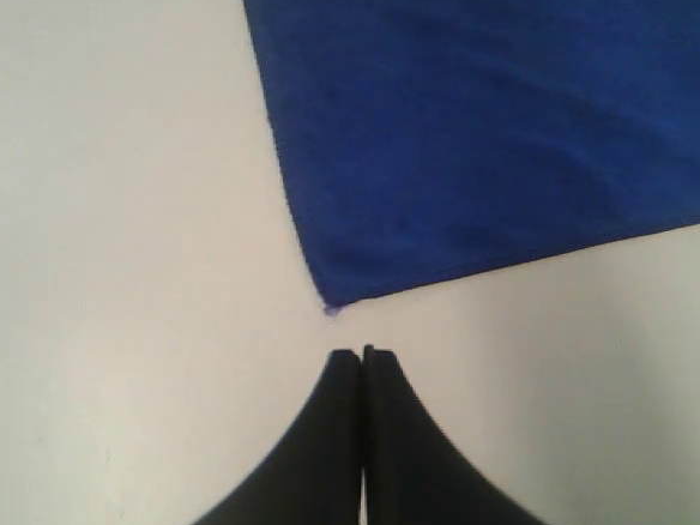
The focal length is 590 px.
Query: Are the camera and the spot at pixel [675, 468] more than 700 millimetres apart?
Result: no
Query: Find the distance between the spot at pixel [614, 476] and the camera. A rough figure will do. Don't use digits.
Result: two hundred seventy-four millimetres
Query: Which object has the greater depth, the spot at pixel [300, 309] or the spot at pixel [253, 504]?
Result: the spot at pixel [300, 309]
